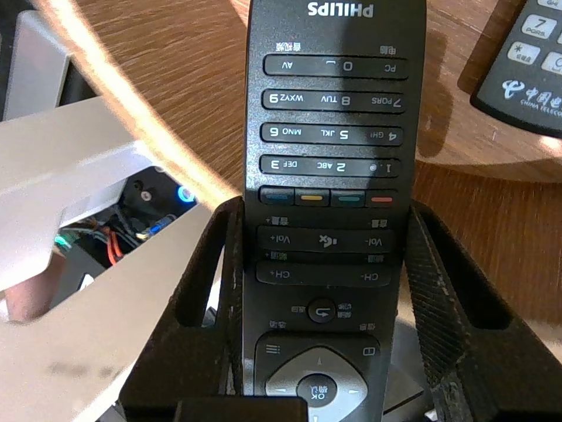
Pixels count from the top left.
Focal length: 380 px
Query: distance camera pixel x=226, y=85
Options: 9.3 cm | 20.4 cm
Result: 20.4 cm
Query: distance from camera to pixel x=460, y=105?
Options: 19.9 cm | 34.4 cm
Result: 19.9 cm
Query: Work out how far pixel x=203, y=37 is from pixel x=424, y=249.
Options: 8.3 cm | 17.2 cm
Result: 17.2 cm
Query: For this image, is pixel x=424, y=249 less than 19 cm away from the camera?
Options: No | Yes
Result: Yes
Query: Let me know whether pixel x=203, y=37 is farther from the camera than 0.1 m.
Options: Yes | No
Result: Yes
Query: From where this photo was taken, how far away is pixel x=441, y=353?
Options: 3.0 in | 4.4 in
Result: 3.0 in
